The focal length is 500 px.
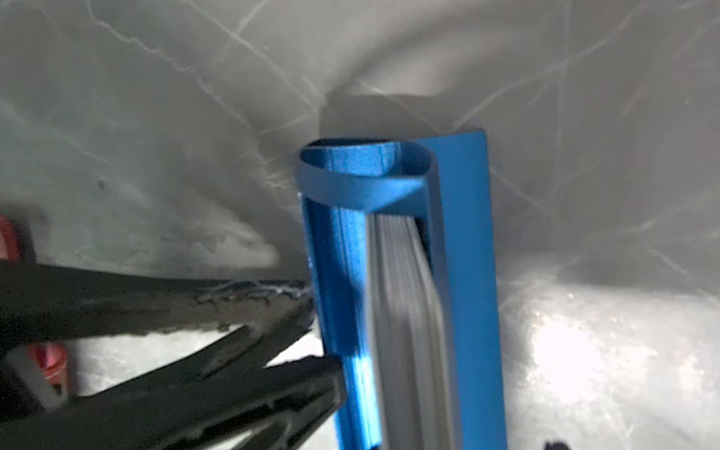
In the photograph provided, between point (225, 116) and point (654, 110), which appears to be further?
point (225, 116)

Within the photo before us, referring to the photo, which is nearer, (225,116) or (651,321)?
(651,321)

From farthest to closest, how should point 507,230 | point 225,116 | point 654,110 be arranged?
point 225,116, point 507,230, point 654,110

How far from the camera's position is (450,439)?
0.318 ft

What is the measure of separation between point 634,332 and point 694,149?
4.6 centimetres

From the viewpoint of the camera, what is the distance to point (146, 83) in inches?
5.97

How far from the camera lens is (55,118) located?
0.549 ft

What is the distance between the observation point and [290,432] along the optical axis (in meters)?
0.122

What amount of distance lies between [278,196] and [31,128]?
8.2 cm

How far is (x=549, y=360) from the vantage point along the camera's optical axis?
130 mm

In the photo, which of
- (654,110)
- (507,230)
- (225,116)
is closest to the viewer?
(654,110)

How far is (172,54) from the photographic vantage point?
0.479ft

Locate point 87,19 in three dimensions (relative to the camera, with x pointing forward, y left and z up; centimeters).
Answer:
(15.3, 7.3, 5.4)

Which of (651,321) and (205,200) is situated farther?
(205,200)

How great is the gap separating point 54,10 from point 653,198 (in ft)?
0.552

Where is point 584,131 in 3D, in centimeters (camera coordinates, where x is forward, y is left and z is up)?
(11.1, -5.4, 2.1)

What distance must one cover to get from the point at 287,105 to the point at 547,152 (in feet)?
0.225

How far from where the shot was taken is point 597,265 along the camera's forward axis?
11.9 cm

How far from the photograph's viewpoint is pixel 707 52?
0.315 ft

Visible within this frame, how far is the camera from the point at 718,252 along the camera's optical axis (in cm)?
10.7

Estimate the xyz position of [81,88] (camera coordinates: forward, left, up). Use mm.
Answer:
(161, 78, 38)

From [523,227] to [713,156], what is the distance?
4.6 cm

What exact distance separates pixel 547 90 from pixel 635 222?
3.7cm
